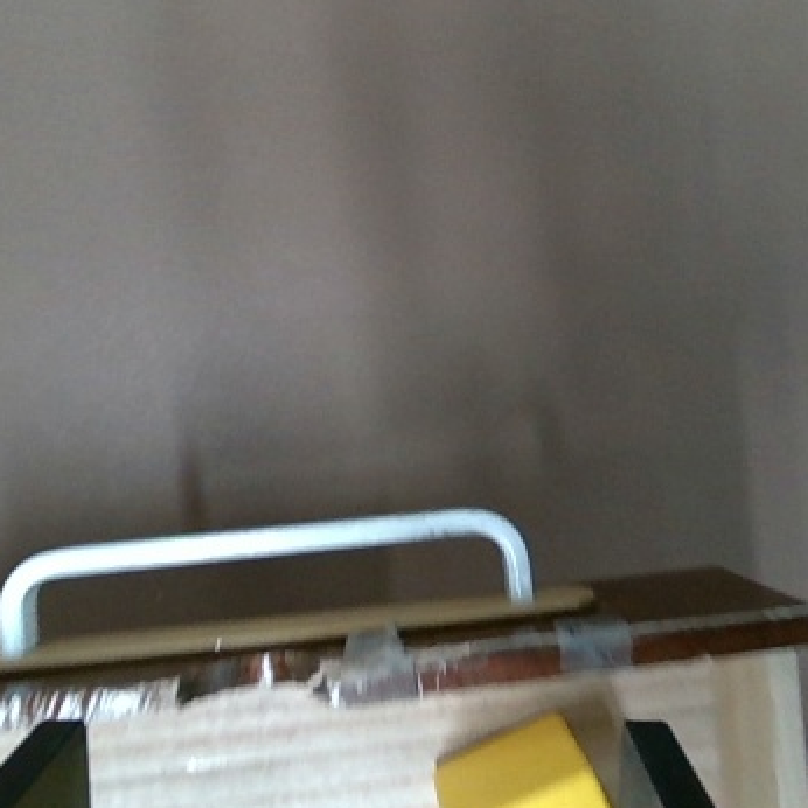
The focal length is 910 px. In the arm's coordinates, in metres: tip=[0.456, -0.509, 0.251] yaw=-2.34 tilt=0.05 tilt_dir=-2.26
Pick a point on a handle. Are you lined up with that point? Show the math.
Handle: at (346, 533)
Going straight down, the gripper lands at: (363, 533)
Gap right in the image: about -0.006 m
Gap up in the image: about 0.000 m
Image right, in the arm's axes = (cos(yaw), sin(yaw)) = (cos(-2.34), sin(-2.34)) = (-0.696, -0.718)
Image up, in the arm's axes = (-sin(yaw), cos(yaw)) = (0.718, -0.696)
Move = gap right * image right + gap up * image up = -0.006 * (-0.696, -0.718) + 0.000 * (0.718, -0.696) = (0.004, 0.004) m
Target = tip + move = (0.456, -0.509) + (0.004, 0.004) = (0.460, -0.505) m
Length of the move = sqrt(0.004^2 + 0.004^2) = 0.006 m
Lined up (within 0.02 m)? 0.006 < 0.02, so yes
